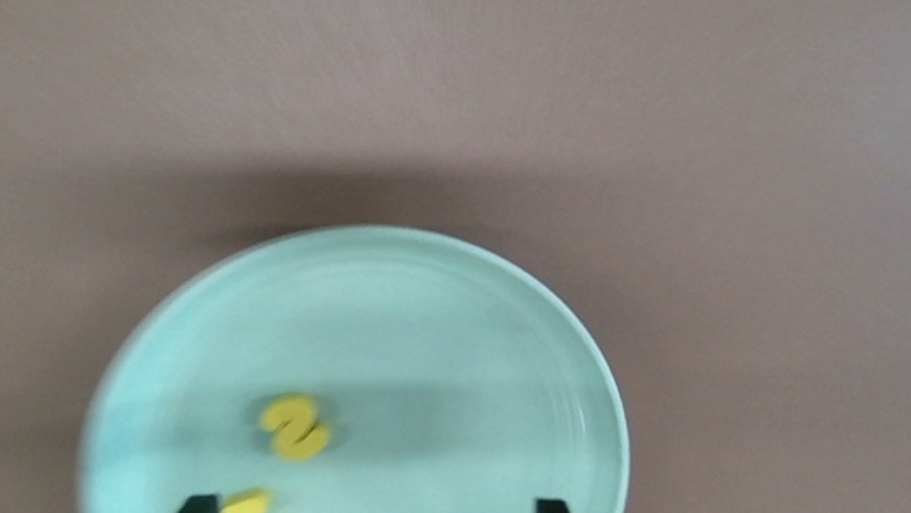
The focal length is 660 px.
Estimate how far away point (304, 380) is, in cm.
25.7
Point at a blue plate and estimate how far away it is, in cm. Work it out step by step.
Position in the image: (461, 387)
Edges: (83, 458), (628, 458)
Apparent span = 628 − 83 = 545 px
Real span ≈ 20.3 cm
Depth = focal length × real span / apparent span = 660 × 20.3 / 545 = 24.6 cm
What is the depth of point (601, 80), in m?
0.249
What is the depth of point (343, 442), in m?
0.265
